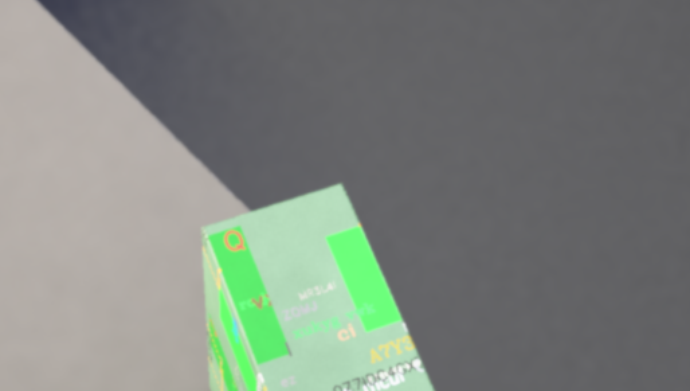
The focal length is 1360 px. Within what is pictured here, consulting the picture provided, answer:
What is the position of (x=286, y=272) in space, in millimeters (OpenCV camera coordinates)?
(-22, 29, 514)

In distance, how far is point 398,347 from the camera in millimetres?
503

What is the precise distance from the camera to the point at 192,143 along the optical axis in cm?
157.8

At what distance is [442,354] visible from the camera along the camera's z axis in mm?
1473

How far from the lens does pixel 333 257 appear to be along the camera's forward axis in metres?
0.519

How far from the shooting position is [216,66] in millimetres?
1631

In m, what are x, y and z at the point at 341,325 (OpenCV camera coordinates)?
(-0.001, 0.048, 0.505)

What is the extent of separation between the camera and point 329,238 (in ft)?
1.714

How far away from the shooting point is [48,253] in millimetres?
699

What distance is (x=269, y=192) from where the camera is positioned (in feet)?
5.097

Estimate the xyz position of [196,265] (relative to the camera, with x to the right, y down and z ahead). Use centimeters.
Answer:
(-7.6, 3.6, 70.2)

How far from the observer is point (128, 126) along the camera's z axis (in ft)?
2.422
